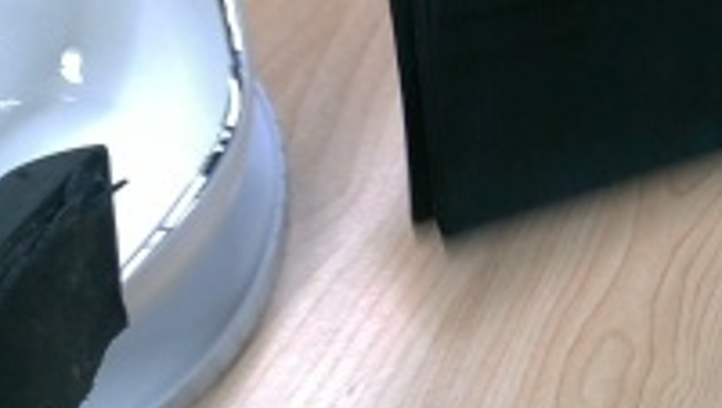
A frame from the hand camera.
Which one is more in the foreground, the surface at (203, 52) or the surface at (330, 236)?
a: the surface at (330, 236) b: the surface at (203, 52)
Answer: b: the surface at (203, 52)
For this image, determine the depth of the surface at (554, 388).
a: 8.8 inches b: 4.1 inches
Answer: a: 8.8 inches
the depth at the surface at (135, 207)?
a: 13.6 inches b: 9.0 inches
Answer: b: 9.0 inches
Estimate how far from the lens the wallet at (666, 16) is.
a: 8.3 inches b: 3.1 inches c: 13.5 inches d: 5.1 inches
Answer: a: 8.3 inches
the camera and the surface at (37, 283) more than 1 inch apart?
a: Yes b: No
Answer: a: Yes
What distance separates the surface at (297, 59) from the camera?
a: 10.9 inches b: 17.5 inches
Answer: a: 10.9 inches
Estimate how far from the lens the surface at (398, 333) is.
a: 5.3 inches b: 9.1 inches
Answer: b: 9.1 inches
